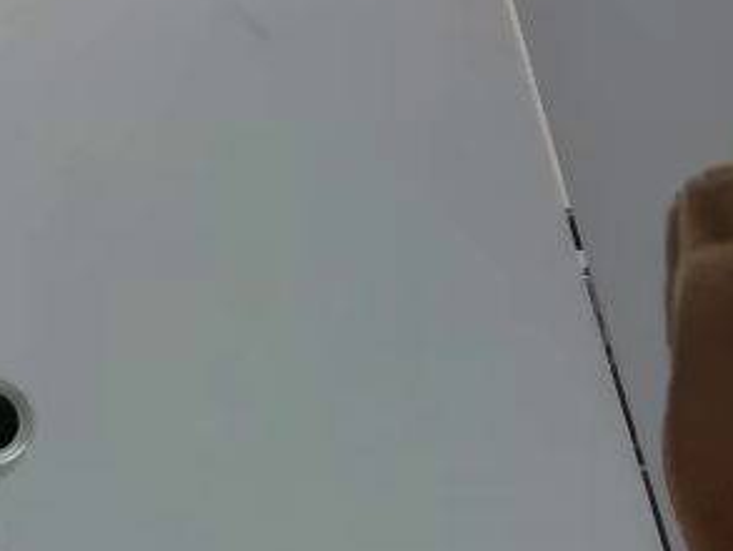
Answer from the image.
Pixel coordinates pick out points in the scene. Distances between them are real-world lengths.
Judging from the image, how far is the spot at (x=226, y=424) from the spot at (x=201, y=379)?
roughly 0.031 meters
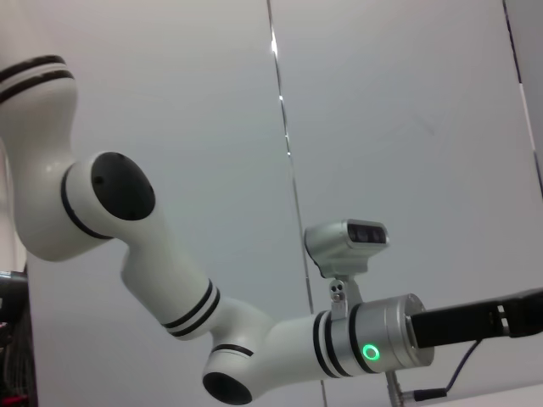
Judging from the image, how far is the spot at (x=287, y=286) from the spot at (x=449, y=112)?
roughly 0.401 meters
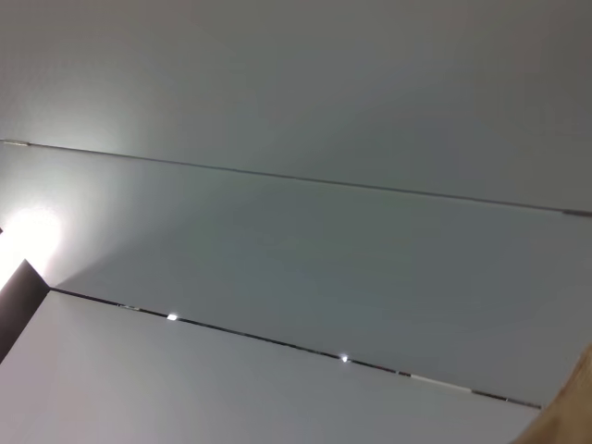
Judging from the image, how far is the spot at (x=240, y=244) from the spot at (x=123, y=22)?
roughly 0.333 meters
